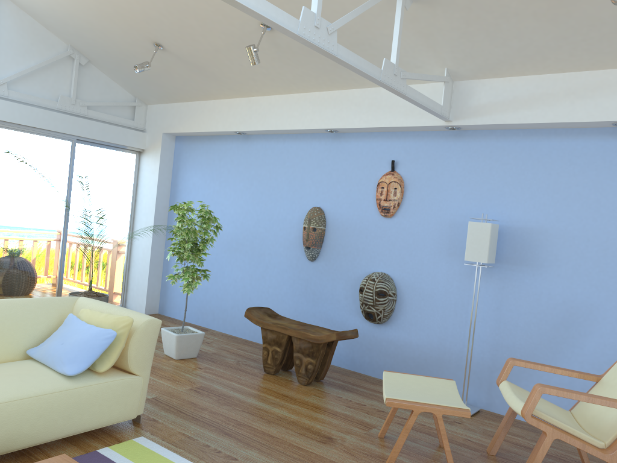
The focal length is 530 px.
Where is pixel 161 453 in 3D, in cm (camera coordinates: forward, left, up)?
(284, 78, -118)

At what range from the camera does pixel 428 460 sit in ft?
10.3

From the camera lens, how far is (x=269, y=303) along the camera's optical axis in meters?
5.54

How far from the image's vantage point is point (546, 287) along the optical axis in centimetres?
396

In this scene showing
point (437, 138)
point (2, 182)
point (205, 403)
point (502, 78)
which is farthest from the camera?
point (2, 182)

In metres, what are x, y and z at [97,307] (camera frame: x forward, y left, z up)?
(3.44, 1.36, -0.49)

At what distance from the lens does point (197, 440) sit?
308 centimetres

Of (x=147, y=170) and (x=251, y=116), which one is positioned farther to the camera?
(x=147, y=170)

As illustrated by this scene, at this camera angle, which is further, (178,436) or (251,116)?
(251,116)

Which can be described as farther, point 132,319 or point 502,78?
point 502,78

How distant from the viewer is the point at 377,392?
4335 millimetres

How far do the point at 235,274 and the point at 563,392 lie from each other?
3.79 metres

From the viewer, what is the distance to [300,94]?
5.17 m

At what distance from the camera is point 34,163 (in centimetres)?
561

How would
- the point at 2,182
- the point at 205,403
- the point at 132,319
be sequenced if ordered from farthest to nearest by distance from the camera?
1. the point at 2,182
2. the point at 205,403
3. the point at 132,319

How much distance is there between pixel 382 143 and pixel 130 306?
12.5 ft

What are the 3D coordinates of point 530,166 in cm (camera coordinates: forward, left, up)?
(407, -169, 49)

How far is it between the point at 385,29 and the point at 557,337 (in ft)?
8.49

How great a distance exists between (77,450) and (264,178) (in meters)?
3.42

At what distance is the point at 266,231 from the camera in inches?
221

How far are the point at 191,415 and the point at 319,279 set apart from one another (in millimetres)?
2065

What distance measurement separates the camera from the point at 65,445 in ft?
9.35

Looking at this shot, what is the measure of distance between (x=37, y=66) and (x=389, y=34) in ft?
12.3
